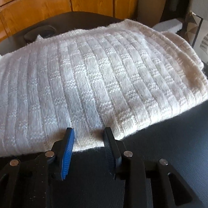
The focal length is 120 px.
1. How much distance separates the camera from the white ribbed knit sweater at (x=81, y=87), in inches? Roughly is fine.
Approximately 5 inches.
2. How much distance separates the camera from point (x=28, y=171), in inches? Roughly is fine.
Approximately 2 inches.
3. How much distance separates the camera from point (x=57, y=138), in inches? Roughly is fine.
Approximately 4 inches.
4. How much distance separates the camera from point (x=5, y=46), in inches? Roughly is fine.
Approximately 13 inches.
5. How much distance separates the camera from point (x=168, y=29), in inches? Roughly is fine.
Approximately 15 inches.
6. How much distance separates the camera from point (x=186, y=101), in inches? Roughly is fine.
Approximately 5 inches.
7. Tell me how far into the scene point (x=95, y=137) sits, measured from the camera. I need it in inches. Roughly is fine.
Point (x=95, y=137) sits about 5 inches away.
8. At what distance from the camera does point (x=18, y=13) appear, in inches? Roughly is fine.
It's 13 inches away.
